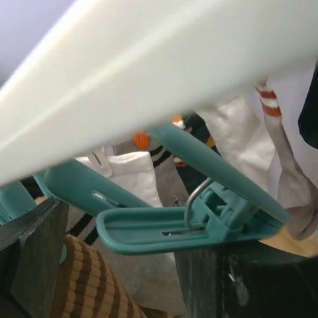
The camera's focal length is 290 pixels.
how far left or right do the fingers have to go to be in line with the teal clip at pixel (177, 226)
2.1cm right
